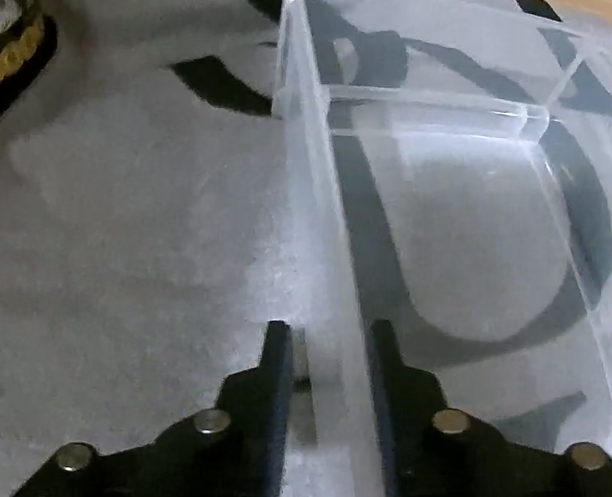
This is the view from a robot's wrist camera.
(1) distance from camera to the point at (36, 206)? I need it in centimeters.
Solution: About 17.5 centimeters from the camera.
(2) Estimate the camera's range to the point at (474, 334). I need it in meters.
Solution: Looks like 0.178 meters.
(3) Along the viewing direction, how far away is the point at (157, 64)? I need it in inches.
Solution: The point at (157, 64) sits about 8.7 inches away.
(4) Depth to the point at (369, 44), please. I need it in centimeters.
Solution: Roughly 18.7 centimeters from the viewpoint.
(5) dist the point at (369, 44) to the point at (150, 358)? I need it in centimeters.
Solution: About 15.9 centimeters apart.
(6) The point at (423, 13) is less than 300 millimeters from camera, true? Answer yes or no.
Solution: yes
